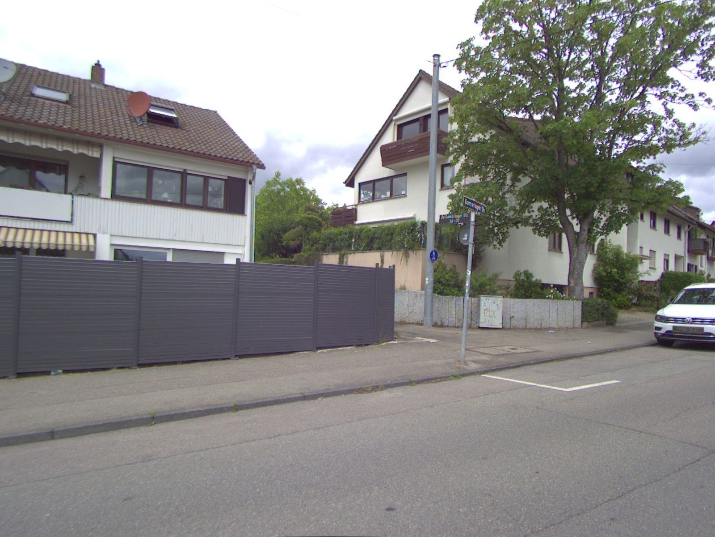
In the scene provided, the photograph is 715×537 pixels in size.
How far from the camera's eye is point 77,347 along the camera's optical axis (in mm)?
7160

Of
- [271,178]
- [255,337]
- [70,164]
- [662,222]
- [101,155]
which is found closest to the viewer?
[255,337]

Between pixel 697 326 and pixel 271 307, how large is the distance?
34.6 ft

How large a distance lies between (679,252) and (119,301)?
4575 centimetres

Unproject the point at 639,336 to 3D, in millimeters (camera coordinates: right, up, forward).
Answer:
(8141, -1900, 13195)

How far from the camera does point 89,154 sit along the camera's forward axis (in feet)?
48.1

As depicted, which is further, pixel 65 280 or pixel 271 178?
pixel 271 178

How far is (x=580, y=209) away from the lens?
1565 cm

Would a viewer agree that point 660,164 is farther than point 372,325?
Yes

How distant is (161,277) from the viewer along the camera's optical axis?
7915 millimetres

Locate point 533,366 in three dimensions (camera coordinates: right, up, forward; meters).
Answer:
(3.40, -1.83, 8.73)

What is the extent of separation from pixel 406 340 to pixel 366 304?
54.6 inches

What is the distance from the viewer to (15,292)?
6.68 meters

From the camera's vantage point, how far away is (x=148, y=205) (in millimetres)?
14226

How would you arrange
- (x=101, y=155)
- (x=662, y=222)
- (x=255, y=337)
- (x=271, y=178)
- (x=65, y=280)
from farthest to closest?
1. (x=662, y=222)
2. (x=271, y=178)
3. (x=101, y=155)
4. (x=255, y=337)
5. (x=65, y=280)

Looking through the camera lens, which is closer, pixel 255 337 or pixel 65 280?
pixel 65 280

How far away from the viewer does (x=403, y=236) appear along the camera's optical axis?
59.5 feet

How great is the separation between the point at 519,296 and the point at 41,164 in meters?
17.9

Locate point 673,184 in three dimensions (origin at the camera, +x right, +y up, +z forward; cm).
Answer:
(961, 247, 1402)

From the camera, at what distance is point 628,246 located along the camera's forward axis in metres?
29.5

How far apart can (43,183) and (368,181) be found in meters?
17.7

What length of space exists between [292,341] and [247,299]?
4.47ft

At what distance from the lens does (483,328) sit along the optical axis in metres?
14.2
